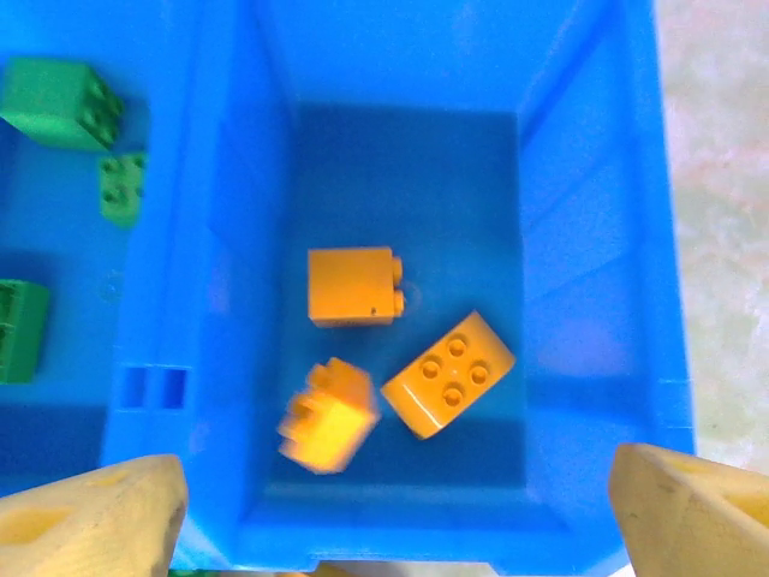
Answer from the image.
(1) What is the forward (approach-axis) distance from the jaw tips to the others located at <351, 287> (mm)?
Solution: 125 millimetres
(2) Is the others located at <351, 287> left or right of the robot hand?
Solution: left
